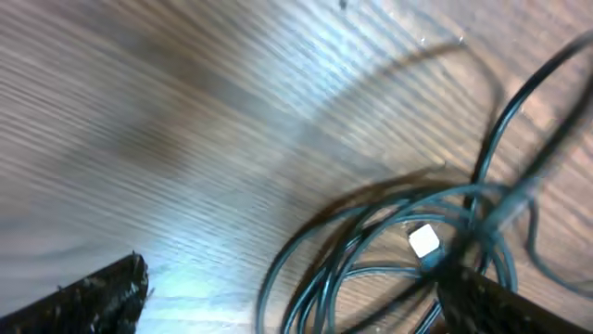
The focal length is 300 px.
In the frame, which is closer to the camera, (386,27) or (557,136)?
(386,27)

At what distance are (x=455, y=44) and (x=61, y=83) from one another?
0.536 feet

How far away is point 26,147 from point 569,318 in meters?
0.335

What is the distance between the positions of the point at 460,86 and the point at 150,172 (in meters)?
0.146

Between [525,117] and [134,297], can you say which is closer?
[134,297]

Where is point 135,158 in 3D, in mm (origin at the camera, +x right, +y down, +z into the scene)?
(-66, -4, 122)

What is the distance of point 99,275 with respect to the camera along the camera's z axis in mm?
77

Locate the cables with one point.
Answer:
(385,271)

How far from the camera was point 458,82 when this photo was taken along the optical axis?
0.469ft

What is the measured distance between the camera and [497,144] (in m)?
0.158

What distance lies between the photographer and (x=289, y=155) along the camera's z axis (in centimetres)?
13.5

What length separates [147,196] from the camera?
0.127m

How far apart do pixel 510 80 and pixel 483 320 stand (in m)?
0.125

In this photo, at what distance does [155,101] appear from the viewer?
0.117 m

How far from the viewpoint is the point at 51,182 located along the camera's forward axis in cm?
11.7

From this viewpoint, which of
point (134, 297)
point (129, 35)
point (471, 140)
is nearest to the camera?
point (134, 297)

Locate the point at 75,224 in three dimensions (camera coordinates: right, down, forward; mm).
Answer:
(-92, 23, 124)

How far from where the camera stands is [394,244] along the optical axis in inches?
6.38

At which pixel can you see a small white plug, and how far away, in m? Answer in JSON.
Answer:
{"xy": [423, 242], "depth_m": 0.166}
